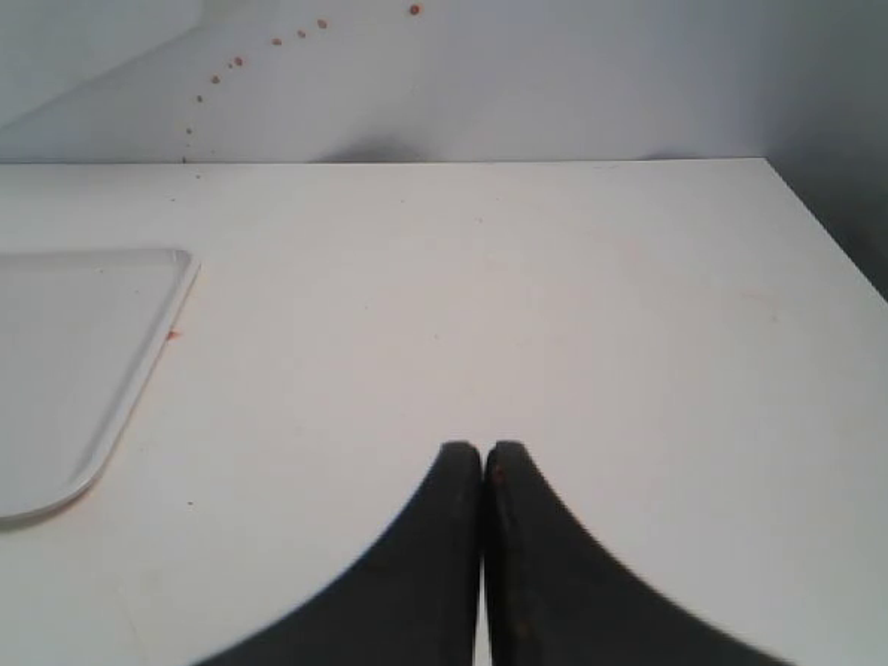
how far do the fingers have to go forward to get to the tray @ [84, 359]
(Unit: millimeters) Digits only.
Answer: 338
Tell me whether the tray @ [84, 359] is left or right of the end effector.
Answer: left
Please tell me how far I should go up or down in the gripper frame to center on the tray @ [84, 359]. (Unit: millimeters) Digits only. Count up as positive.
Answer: -110
